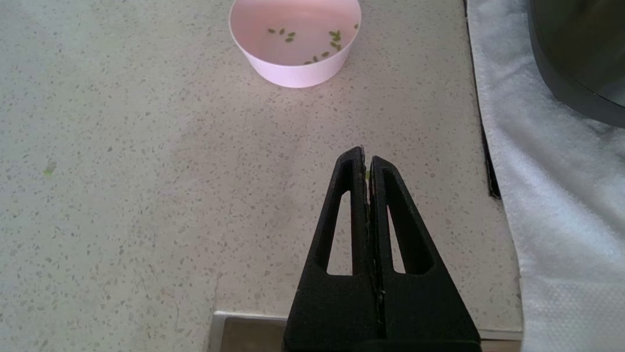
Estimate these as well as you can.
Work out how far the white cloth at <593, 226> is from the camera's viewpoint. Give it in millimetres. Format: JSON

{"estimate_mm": 291}

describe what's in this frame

A black two-finger gripper points over a speckled light countertop, with a pink bowl holding small green pieces ahead of it and a dark round container on a white cloth or paper towel to the right.

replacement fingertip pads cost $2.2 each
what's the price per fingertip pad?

$2.2 each

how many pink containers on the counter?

There is one pink container.

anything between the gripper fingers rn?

Maybe a small green bit at the tips

